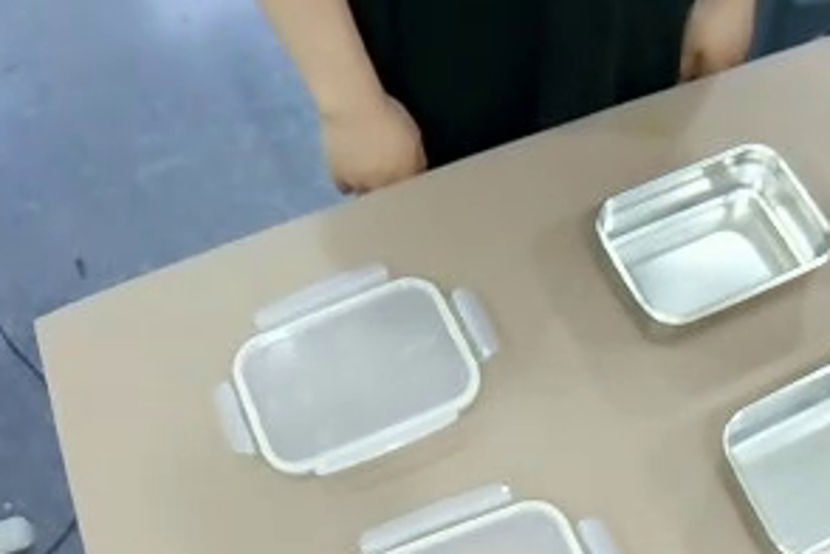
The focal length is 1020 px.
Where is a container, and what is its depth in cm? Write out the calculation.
Location: (715, 233)
Edge pixels: (685, 168), (743, 300)
Size in pixels = sqrt((743 - 685)^2 + (300 - 168)^2) = 144 px
True size ≈ 12.3 cm
Depth = focal length * true size / size in pixels = 1020 * 12.3 / 144 = 87.1 cm
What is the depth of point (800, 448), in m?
0.752
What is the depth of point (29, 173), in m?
2.135
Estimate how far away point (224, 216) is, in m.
2.003
